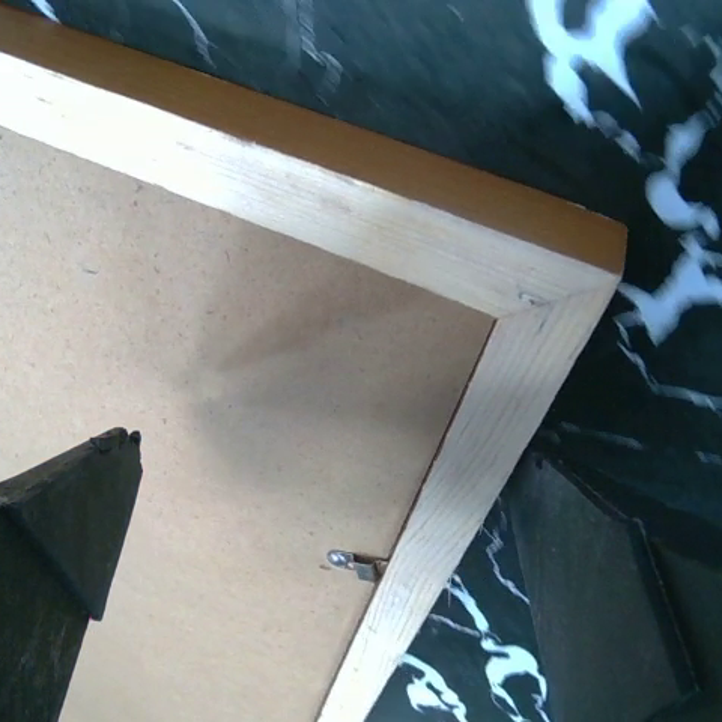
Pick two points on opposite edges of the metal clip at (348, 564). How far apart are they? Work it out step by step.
True size ≈ 1.7 cm
Endpoints: (328, 560), (384, 572)
Size in pixels = sqrt((384 - 328)^2 + (572 - 560)^2) = 57 px
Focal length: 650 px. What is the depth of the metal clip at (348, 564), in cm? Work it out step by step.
Depth = focal length * true size / size in pixels = 650 * 1.7 / 57 = 19.4 cm
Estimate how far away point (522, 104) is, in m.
0.108
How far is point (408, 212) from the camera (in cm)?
10.7
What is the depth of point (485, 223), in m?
0.105
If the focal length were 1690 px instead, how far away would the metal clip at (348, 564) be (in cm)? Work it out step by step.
Depth = focal length * true size / size in pixels = 1690 * 1.7 / 57 = 50.4 cm
